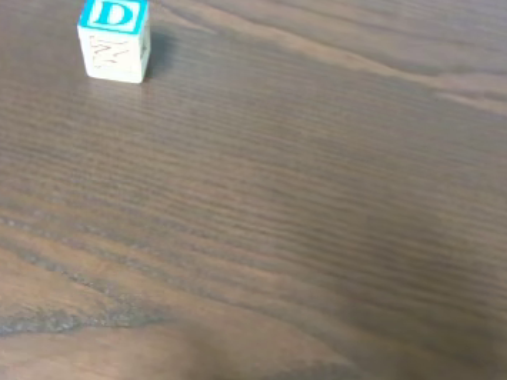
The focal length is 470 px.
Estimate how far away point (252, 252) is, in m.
0.211
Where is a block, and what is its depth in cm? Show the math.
Position in the image: (114, 32)
Opposite edges: (80, 40), (149, 40)
Size in pixels = 149 - 80 = 69 px
Actual size ~ 3.3 cm
Distance = focal length * actual size / size in pixels = 470 * 3.3 / 69 = 22.5 cm
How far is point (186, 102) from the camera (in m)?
0.248
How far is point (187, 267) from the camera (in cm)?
20.2
